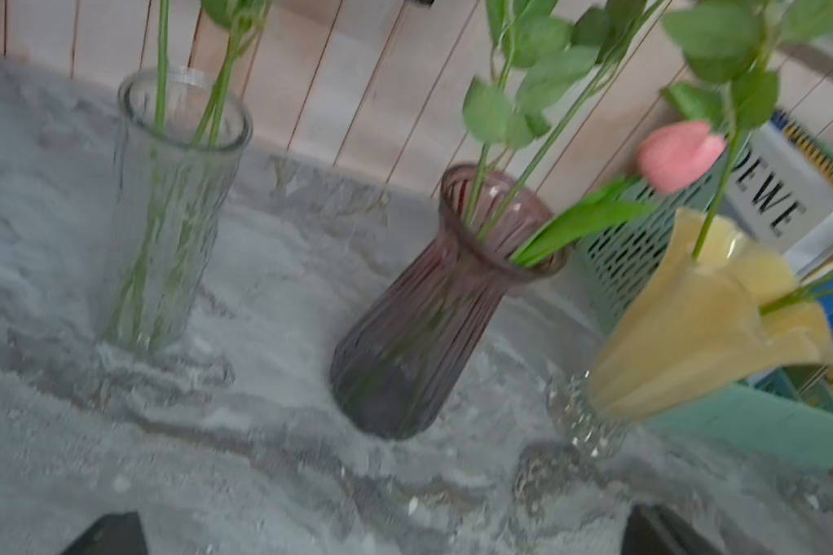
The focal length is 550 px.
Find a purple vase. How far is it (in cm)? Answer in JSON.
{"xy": [400, 357], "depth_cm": 41.0}
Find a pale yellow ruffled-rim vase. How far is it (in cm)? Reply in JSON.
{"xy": [694, 336], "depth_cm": 43.5}
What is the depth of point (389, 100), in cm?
68.0
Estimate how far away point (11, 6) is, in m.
0.569
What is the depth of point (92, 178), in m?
0.524
